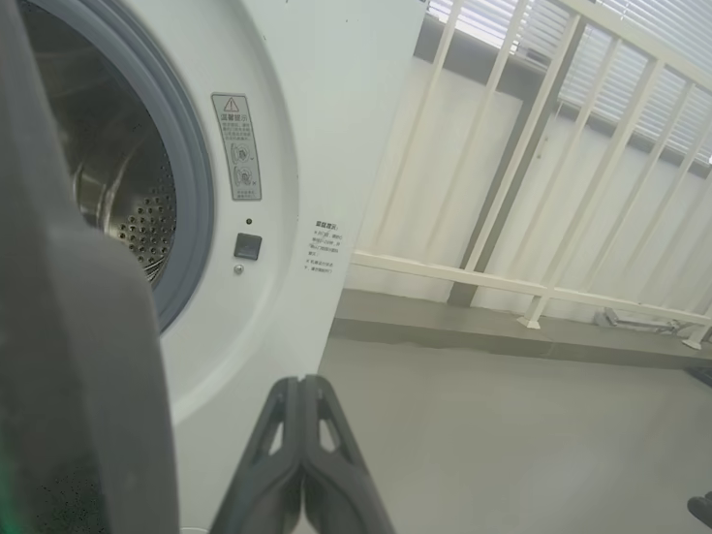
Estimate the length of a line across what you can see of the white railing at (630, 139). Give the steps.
Actual size ≈ 84.0 cm
Endpoints: (559, 300), (671, 50)
Size in pixels = √((671 - 559)² + (300 - 50)²) = 274 px
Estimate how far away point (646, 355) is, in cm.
176.2
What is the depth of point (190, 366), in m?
0.445
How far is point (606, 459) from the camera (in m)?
1.117
